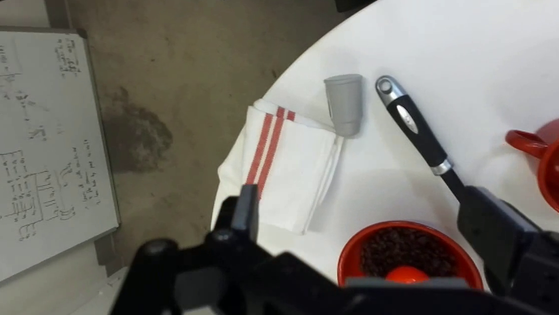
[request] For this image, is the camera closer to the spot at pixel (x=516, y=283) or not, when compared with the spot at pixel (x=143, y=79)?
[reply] yes
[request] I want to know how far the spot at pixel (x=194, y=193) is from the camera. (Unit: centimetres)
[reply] 163.9
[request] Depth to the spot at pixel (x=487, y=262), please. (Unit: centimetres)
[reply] 13.8
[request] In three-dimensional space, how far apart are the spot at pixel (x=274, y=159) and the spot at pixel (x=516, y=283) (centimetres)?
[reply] 40.7
